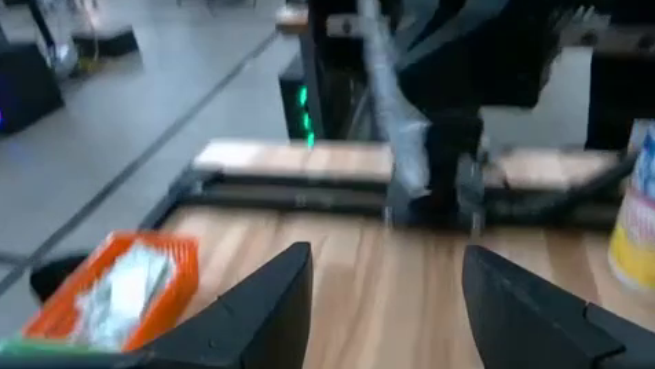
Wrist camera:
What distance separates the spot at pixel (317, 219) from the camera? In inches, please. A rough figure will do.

23

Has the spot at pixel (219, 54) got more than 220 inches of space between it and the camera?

no

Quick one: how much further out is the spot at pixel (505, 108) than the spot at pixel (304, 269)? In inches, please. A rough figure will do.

4

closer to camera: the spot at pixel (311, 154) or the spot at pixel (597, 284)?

spot at pixel (597, 284)

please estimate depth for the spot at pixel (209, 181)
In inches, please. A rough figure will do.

26

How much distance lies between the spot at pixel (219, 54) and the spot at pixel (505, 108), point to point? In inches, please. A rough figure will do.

158

